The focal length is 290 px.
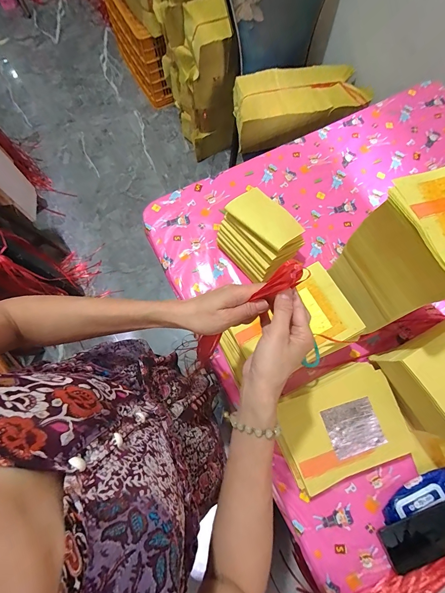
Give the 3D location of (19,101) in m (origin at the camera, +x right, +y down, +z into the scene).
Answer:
(-1.288, -1.237, 1.825)

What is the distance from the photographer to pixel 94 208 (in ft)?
5.248

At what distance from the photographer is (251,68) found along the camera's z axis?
113.7 cm

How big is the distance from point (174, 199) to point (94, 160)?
1168 millimetres

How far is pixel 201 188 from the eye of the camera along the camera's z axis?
0.768 metres

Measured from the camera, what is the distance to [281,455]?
1.977 feet

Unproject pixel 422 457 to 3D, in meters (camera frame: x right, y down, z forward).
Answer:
(0.422, 0.339, 0.607)

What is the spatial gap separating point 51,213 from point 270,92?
127.0 cm

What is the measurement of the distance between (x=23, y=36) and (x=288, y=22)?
196.6cm

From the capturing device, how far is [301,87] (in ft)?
3.486

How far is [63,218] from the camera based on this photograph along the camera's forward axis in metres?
1.574

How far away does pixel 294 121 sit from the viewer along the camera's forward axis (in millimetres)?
1047

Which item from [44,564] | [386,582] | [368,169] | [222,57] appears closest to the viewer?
[44,564]

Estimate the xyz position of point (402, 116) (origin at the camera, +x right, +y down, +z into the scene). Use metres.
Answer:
(0.518, -0.516, 0.828)

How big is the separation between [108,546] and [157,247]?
62.3 cm

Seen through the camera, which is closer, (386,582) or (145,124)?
(386,582)

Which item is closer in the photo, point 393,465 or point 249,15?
point 393,465

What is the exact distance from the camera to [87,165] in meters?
1.665

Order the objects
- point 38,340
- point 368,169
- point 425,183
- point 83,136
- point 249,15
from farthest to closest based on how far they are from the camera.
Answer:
point 83,136
point 249,15
point 368,169
point 425,183
point 38,340

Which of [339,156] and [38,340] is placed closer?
[38,340]

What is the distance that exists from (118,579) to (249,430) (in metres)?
0.166

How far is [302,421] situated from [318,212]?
1.699ft

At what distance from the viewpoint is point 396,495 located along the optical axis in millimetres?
572
